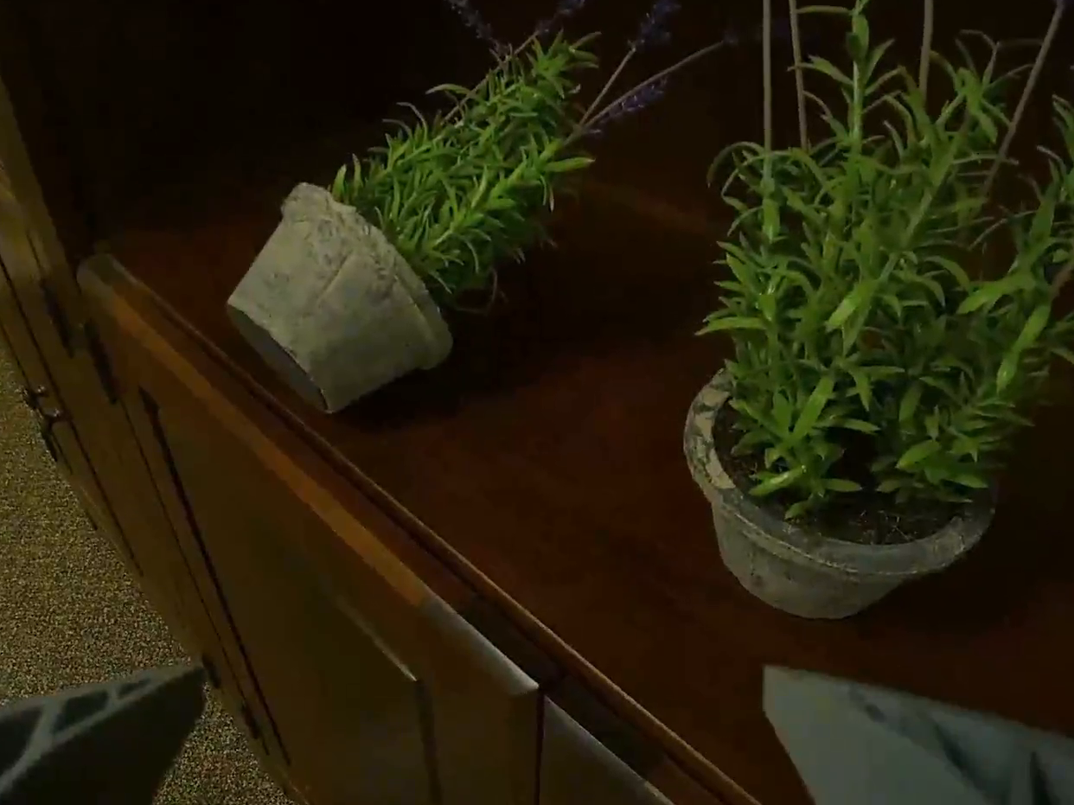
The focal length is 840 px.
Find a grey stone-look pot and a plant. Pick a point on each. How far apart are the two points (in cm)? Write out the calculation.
Grey stone-look pot: at (332, 309), depth: about 33.5 cm
Plant: at (463, 183), depth: about 34.9 cm
Offset in the image plane: about 7.6 cm
Depth offset = 34.9 - 33.5 = 1.4 cm
Straight-line distance = sqrt(offset in the image plane^2 + depth offset^2) = sqrt(7.6^2 + 1.4^2) = 7.7 cm
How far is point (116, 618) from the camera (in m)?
1.25
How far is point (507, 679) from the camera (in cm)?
29.9
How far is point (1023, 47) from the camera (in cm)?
32.6
